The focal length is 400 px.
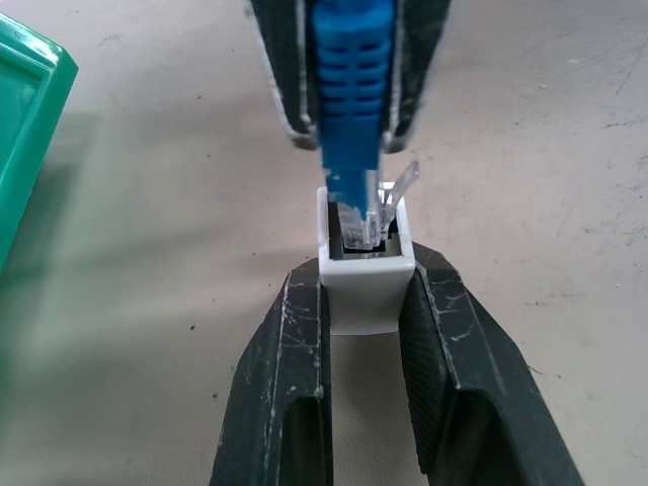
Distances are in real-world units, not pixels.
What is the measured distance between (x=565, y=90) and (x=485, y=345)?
12.2 cm

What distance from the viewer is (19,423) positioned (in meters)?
0.10

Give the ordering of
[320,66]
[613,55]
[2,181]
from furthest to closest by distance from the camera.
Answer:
[613,55] > [2,181] > [320,66]

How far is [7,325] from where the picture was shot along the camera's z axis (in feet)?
0.38

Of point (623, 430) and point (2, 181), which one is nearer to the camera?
point (623, 430)

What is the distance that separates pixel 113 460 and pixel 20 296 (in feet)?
0.20

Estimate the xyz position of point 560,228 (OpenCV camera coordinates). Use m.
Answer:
(0.067, -0.004, 0.113)

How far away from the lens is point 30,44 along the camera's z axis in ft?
0.41

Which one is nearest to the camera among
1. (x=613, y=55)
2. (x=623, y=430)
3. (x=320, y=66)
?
(x=320, y=66)

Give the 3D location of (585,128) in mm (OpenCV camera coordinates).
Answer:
(87, -39, 131)

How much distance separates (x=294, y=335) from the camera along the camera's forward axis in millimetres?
66

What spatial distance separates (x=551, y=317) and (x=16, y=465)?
13.8 centimetres

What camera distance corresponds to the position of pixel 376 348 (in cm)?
9.6

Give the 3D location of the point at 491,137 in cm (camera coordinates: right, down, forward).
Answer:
(5.6, -3.6, 13.3)

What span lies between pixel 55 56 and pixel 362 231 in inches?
4.90

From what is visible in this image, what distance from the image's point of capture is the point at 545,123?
13.4 centimetres

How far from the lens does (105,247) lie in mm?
128

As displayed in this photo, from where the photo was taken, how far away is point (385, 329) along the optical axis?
96 millimetres

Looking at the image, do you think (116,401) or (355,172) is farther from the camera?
(116,401)

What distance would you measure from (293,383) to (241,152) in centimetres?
10.1

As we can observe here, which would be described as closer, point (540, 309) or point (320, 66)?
point (320, 66)

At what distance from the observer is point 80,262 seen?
0.413ft

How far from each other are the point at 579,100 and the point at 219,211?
130 millimetres
